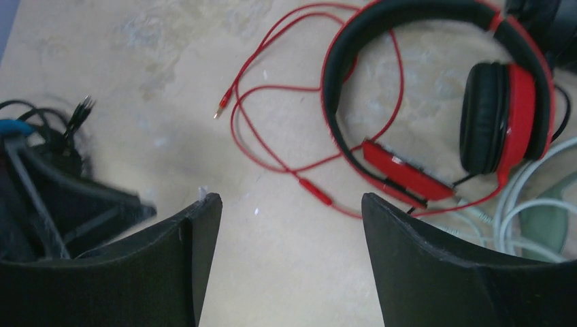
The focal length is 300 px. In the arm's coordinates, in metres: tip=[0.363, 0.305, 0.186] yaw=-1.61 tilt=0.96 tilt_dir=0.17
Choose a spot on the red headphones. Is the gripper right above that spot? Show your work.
Red headphones: at (507, 116)
Where the gripper would land: (338, 188)
Gap right in the image ~ 0.128 m
Gap up in the image ~ 0.053 m
Image right, in the arm's axes = (cos(yaw), sin(yaw)) = (cos(-1.61), sin(-1.61)) = (-0.039, -0.999)
Image up, in the arm's axes = (-sin(yaw), cos(yaw)) = (0.999, -0.039)
Move = gap right * image right + gap up * image up = 0.128 * (-0.039, -0.999) + 0.053 * (0.999, -0.039) = (0.048, -0.130) m
Target = tip + move = (0.363, 0.305) + (0.048, -0.130) = (0.411, 0.175) m
Length of the move = sqrt(0.048**2 + (-0.130)**2) = 0.139 m
Lined up (within 0.02 m)? 0.139 >= 0.02, so no
